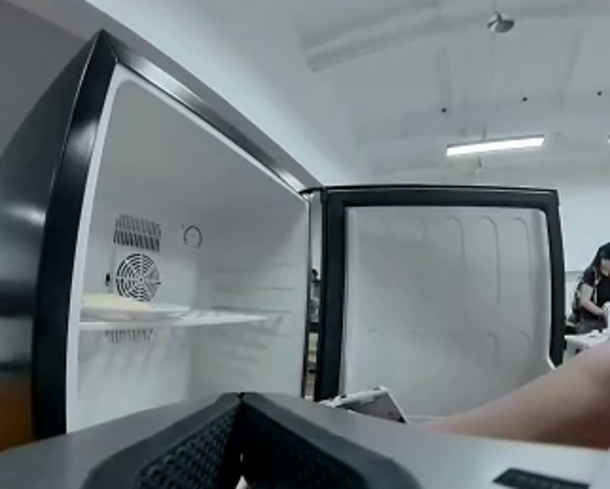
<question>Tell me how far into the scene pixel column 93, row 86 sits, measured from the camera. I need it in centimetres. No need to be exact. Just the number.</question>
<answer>15</answer>
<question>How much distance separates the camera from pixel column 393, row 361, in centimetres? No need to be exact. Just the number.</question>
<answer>44</answer>
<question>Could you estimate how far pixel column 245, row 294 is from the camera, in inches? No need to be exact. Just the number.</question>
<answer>20</answer>
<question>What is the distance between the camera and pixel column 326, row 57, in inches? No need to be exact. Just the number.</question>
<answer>110</answer>
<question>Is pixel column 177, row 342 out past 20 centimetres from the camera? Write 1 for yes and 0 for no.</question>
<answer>1</answer>
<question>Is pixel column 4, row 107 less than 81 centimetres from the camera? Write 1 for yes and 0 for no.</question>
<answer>0</answer>
